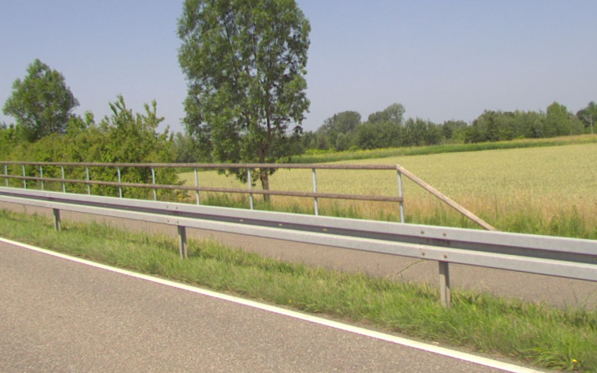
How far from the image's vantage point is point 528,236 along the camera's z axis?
8.31 m

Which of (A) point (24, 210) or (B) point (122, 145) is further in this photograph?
(B) point (122, 145)

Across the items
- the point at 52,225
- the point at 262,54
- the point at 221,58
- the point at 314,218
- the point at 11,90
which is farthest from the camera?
the point at 11,90

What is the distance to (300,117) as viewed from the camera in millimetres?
14921

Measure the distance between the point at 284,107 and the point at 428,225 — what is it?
7.18 meters

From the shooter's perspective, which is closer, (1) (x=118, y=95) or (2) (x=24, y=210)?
(2) (x=24, y=210)

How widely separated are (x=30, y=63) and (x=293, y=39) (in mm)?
16854

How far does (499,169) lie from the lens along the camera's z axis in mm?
33233

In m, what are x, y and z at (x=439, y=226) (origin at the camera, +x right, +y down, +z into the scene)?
(2.48, 0.67, 9.84)

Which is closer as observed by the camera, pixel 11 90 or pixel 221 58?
pixel 221 58

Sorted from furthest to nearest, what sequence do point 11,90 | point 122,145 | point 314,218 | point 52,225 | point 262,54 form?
point 11,90 → point 122,145 → point 262,54 → point 314,218 → point 52,225

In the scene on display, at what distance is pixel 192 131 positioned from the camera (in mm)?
15450

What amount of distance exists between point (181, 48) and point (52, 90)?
489 inches

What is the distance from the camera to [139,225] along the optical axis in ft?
39.4

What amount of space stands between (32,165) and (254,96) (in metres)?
14.8

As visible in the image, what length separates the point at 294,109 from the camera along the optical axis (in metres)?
13.9

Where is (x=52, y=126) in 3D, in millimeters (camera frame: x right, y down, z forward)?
(-11521, -2712, 25944)

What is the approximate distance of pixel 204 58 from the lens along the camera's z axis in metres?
13.8

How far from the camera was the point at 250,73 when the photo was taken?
45.3 feet

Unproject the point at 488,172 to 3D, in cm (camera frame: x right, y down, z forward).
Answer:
(1040, -79, 3058)

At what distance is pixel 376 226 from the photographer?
32.9ft

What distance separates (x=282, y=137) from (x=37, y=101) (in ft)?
48.0

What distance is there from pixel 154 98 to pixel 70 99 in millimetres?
6446
